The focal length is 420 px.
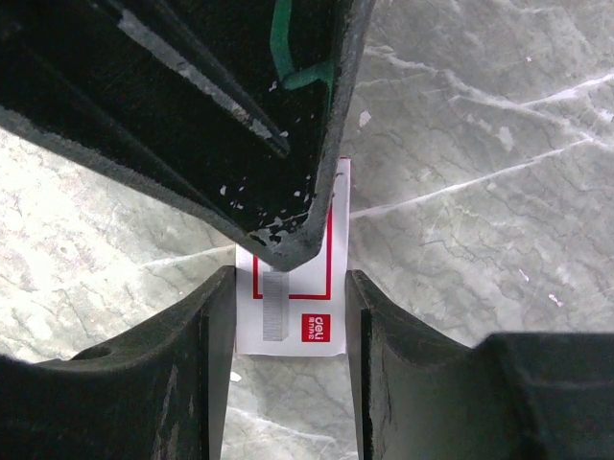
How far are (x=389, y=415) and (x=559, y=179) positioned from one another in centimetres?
12.6

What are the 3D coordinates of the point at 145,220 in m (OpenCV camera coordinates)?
(-0.058, -0.003, 0.150)

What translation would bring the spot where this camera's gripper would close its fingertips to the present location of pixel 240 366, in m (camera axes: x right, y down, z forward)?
(-0.021, 0.034, 0.009)

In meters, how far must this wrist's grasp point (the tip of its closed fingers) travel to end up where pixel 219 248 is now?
0.030

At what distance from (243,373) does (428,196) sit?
9.7cm

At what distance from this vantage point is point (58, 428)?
0.050 metres

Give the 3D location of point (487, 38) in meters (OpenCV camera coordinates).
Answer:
(0.067, -0.070, 0.151)

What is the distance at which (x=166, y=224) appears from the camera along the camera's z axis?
0.495 feet

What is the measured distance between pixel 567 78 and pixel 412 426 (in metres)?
0.151

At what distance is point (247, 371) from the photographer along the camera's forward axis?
15.8 centimetres

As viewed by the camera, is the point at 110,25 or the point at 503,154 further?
the point at 503,154

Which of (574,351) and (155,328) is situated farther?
(155,328)

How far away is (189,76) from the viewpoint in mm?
67

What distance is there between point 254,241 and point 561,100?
5.26 inches

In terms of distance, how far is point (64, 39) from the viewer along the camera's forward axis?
62mm

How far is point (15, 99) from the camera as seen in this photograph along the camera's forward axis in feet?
0.192

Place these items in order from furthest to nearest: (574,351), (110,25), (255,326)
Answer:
(255,326) > (110,25) > (574,351)

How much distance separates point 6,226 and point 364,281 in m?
0.127

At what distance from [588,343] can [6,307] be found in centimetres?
17.7

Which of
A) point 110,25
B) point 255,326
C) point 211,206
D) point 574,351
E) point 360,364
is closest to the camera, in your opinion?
point 574,351

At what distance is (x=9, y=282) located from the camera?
15.0cm

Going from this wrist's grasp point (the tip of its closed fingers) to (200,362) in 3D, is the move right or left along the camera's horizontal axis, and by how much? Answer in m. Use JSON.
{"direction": "left", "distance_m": 0.021}

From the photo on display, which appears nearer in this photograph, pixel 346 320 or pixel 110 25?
pixel 110 25

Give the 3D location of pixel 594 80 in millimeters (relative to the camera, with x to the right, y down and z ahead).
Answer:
(109, -57, 155)

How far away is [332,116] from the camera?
78 mm

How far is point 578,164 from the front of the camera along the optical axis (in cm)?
15.8

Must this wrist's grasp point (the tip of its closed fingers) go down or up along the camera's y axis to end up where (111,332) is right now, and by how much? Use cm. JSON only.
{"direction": "down", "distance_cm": 2.0}
